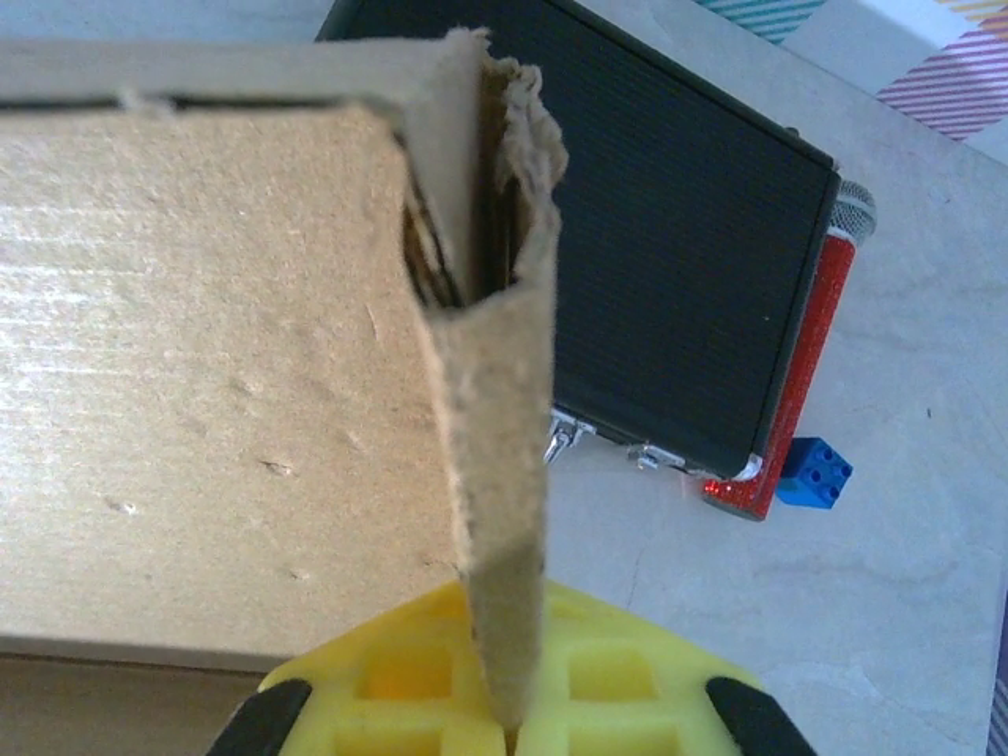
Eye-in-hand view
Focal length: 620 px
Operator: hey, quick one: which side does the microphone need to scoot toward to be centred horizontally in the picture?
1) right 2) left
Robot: 2
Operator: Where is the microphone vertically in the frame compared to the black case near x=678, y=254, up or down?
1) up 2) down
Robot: 2
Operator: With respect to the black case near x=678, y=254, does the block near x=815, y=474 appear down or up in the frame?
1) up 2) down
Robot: 2
